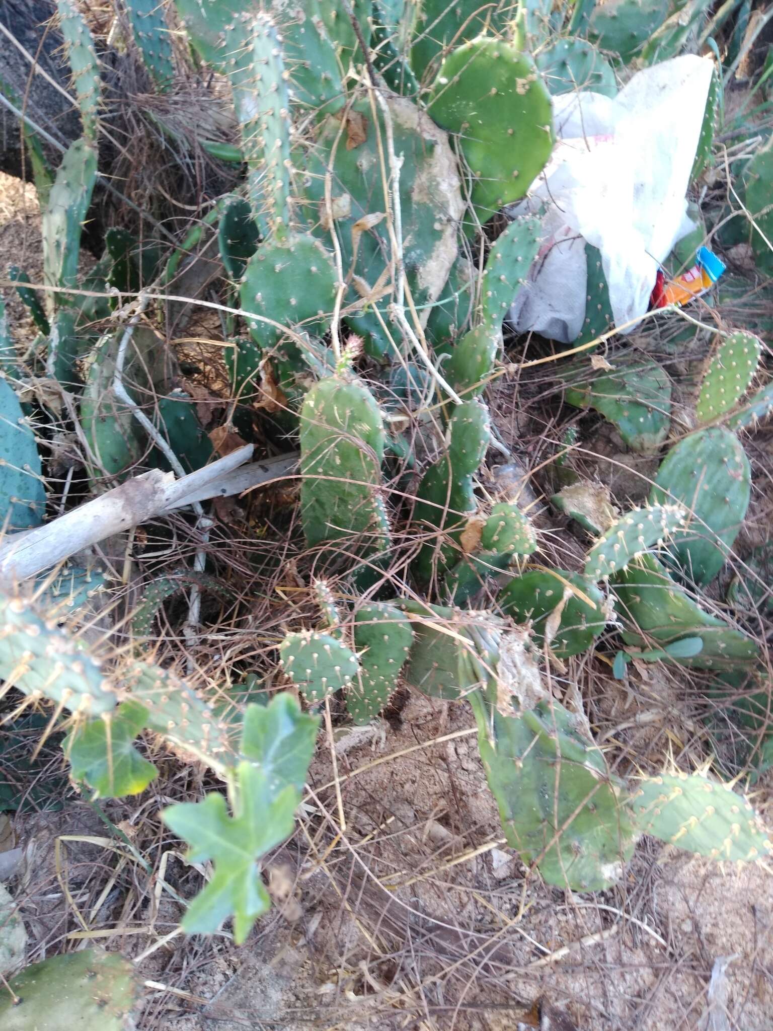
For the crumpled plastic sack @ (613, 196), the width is 6.6 in.
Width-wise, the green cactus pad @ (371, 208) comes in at 5.8 in.
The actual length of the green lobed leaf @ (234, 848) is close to 3.0 in.
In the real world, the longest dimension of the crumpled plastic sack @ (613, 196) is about 13.0 in.
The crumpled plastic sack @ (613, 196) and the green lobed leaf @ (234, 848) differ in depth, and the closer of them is the green lobed leaf.
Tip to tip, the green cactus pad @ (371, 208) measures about 9.3 in.
